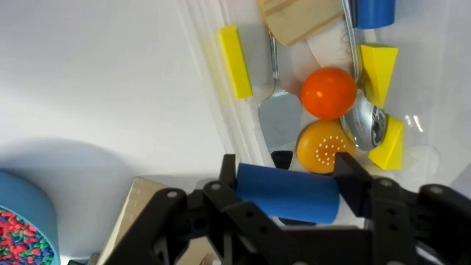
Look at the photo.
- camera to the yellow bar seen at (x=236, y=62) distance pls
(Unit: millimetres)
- 255 mm
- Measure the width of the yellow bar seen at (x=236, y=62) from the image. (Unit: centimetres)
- 1.7 cm
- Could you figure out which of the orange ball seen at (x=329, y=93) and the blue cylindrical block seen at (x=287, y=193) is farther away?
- The orange ball
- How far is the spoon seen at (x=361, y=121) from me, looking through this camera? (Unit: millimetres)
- 299 mm
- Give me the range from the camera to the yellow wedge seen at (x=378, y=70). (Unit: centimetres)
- 26.3 cm
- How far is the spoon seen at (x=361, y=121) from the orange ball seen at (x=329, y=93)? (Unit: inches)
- 2.5 in
